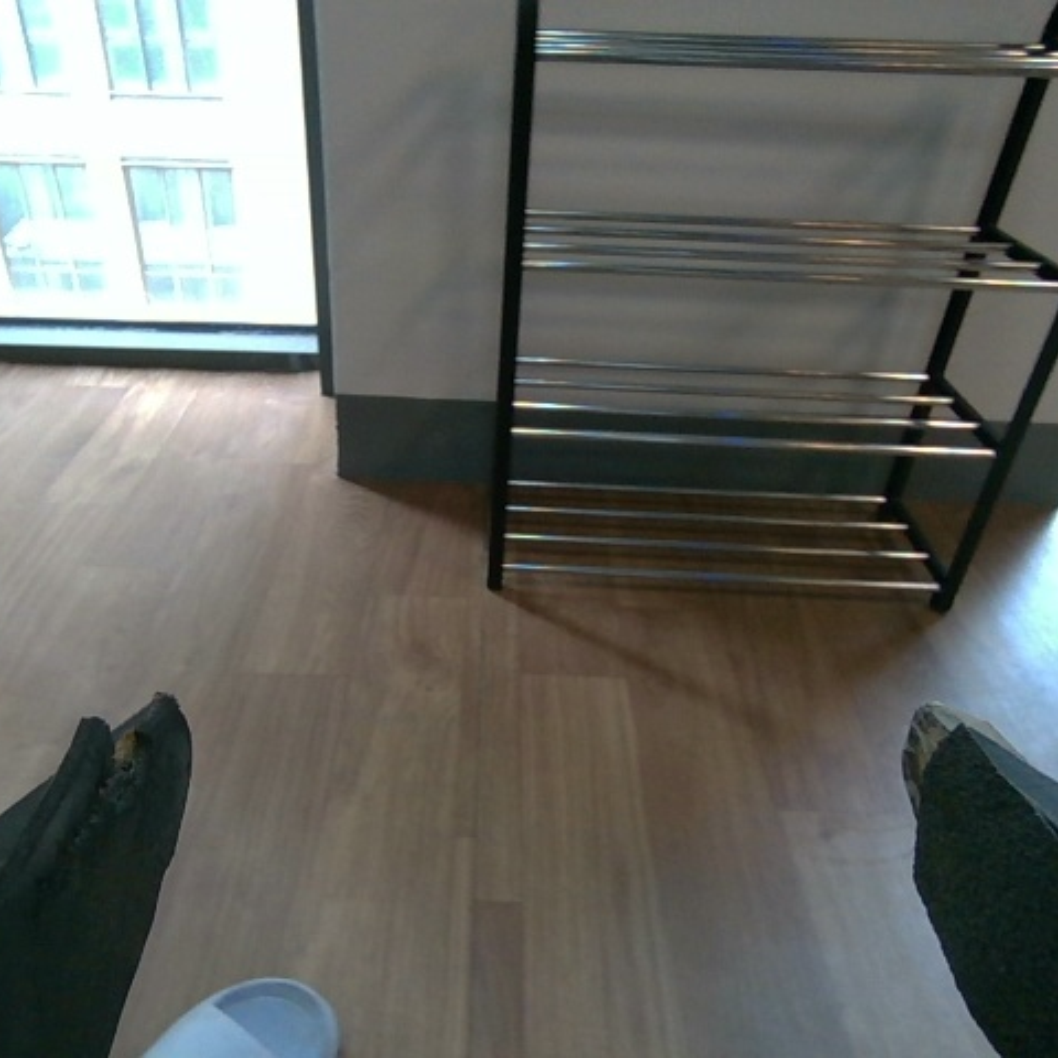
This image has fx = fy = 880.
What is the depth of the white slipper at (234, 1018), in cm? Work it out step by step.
Actual span ≈ 9.6 cm
Opposite edges: (179, 1018), (336, 1018)
Span in the image = 336 − 179 = 157 px
Depth = focal length × actual span ÷ span in the image = 880 × 9.6 ÷ 157 = 53.8 cm
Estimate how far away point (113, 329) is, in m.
1.563
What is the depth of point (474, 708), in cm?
79.3
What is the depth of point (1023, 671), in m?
0.838
